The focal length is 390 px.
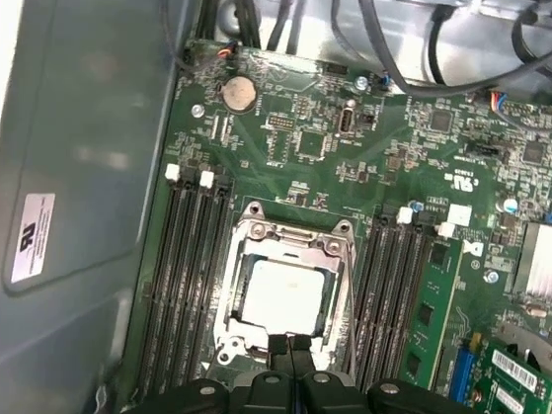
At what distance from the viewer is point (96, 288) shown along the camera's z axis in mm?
192

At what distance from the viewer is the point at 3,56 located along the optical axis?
3.58 inches

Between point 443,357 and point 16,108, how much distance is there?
251mm

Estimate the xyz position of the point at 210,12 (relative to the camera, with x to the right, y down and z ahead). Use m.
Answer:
(-0.042, -0.126, 0.249)

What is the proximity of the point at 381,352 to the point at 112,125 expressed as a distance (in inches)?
7.72

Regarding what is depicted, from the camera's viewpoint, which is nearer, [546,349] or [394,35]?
[546,349]

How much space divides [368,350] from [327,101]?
0.15m

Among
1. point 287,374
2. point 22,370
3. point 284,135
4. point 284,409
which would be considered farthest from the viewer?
point 284,135

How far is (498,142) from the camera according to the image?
0.23 meters

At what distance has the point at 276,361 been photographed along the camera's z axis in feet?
0.45

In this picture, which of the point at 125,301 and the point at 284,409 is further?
the point at 125,301

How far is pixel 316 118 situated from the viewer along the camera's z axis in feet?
0.78

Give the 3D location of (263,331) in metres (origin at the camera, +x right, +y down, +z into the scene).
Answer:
(-0.008, 0.074, 0.235)

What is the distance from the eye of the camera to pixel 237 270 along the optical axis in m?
0.23

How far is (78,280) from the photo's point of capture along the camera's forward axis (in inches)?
6.75

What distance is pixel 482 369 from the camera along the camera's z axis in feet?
0.72

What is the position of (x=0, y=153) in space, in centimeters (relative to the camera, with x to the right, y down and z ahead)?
(-6.8, -1.3, 9.4)

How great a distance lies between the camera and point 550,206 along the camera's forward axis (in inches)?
9.30

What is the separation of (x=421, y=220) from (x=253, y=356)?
12.7 cm

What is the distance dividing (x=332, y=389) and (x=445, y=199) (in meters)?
0.17

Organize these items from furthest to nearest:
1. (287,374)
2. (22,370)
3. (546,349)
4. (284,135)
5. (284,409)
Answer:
1. (284,135)
2. (546,349)
3. (22,370)
4. (287,374)
5. (284,409)

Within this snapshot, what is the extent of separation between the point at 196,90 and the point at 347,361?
0.620 feet

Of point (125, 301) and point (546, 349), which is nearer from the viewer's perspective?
point (546, 349)
